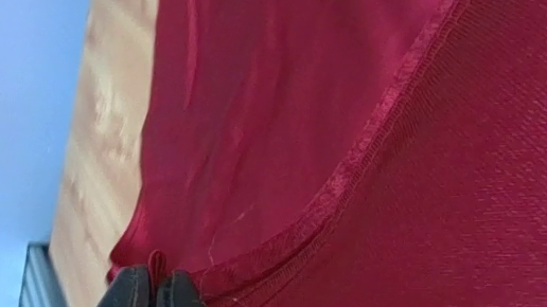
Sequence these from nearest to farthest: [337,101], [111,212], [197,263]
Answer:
1. [337,101]
2. [197,263]
3. [111,212]

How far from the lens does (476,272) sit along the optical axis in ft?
0.626

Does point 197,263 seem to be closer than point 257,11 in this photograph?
No

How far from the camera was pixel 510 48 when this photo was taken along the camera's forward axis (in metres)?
0.186

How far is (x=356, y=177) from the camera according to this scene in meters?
0.229

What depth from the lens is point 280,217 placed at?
0.863 ft

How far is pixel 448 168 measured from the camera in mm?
200

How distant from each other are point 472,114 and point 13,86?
0.482 meters

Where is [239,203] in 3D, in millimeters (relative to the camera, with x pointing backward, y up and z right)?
(-296, -22, -16)

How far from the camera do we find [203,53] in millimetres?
339

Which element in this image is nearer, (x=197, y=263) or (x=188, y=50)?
(x=197, y=263)

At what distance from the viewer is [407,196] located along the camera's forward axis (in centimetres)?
21.1

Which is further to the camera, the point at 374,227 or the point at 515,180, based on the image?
the point at 374,227

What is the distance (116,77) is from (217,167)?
0.575 ft

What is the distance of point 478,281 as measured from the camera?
19.0 centimetres

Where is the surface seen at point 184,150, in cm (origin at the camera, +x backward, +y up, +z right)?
(-34.7, 0.1, -4.6)

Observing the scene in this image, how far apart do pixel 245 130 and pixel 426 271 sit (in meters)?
0.117

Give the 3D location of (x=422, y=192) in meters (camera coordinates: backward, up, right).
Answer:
(-0.207, -0.012, 0.042)

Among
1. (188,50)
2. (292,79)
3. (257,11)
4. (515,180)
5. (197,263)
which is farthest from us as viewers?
(188,50)

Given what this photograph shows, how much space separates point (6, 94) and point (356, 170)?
44.5 cm

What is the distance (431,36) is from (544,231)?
0.065 metres

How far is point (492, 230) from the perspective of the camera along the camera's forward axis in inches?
7.37
